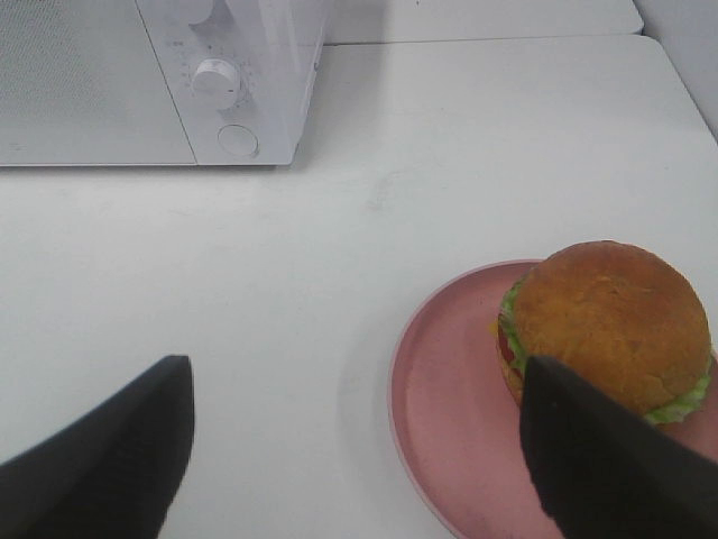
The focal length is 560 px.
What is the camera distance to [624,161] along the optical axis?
523 mm

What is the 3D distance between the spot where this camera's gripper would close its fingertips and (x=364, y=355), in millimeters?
290

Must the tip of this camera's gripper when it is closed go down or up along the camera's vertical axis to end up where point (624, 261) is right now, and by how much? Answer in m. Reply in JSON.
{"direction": "up", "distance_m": 0.024}

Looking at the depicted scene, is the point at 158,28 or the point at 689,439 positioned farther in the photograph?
the point at 158,28

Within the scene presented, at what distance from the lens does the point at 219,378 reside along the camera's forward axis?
403 millimetres

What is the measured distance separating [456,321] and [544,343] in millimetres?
105

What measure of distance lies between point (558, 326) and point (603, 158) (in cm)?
28.6

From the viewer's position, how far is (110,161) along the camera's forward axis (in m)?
0.544

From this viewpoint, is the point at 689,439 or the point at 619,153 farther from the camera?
the point at 619,153

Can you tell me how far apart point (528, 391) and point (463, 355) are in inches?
10.98

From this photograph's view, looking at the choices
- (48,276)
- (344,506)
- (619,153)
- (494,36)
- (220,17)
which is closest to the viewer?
(344,506)

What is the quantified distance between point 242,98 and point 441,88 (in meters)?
0.244

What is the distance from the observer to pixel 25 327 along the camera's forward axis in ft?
1.464

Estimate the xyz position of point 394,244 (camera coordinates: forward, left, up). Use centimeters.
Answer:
(47.5, -3.0, 0.3)

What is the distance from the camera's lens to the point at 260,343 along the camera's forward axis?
1.378ft

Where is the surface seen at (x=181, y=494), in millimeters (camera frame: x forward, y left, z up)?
(352, 111, -153)

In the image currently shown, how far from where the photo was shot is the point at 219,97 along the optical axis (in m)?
0.457

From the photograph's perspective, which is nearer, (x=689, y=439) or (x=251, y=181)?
(x=689, y=439)

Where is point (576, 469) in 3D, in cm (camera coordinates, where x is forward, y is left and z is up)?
(9.8, -3.7, -3.8)

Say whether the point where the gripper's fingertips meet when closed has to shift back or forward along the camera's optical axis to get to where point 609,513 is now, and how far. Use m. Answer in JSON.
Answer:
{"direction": "back", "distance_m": 0.034}

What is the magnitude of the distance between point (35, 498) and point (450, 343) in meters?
0.348

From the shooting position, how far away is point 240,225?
19.81 inches

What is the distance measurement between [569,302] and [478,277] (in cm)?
11.0

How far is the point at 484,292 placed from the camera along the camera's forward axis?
413mm

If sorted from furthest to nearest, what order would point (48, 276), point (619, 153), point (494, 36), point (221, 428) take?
point (494, 36) > point (619, 153) > point (48, 276) > point (221, 428)

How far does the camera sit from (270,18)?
1.450 ft

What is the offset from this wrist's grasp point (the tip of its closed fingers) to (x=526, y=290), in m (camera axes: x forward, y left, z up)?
(0.208, -0.098, 0.007)
